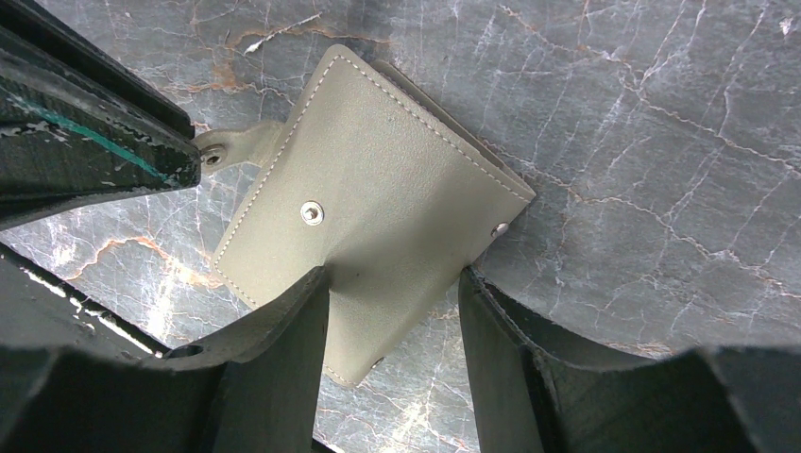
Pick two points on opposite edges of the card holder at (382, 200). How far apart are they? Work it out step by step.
True size ~ 8.5 cm
Edges: (264, 136), (443, 292)
Size in pixels = sqrt((443 - 264)**2 + (292 - 136)**2) = 237 px
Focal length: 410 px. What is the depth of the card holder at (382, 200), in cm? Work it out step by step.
Depth = focal length * true size / size in pixels = 410 * 8.5 / 237 = 14.7 cm
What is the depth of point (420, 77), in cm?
14.1
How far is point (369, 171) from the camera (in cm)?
13.4
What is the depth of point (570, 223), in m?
0.141
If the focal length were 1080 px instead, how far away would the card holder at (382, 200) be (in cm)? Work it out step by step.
Depth = focal length * true size / size in pixels = 1080 * 8.5 / 237 = 38.7 cm
